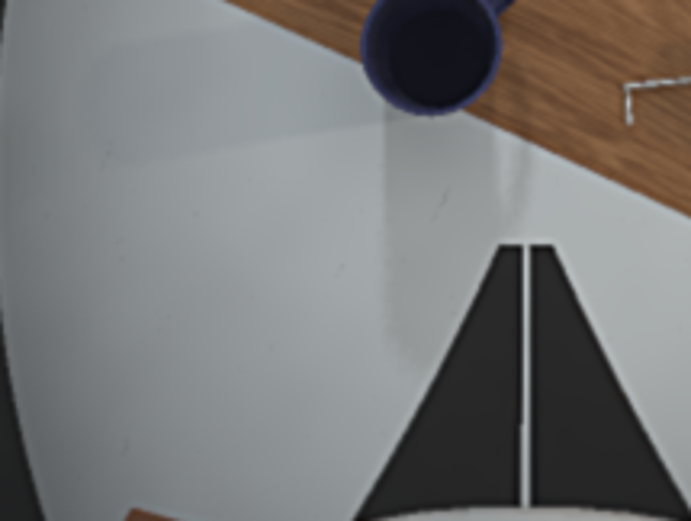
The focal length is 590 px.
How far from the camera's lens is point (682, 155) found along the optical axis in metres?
0.335

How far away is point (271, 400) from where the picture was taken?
1.453 feet

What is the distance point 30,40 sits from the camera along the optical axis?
1.354ft

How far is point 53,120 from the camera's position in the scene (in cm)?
42.4

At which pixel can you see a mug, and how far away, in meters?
[438, 40], 0.345 meters

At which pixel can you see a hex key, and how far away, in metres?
[660, 85], 0.325 metres

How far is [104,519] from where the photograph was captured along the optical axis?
0.527m

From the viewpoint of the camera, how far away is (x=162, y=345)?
1.479ft
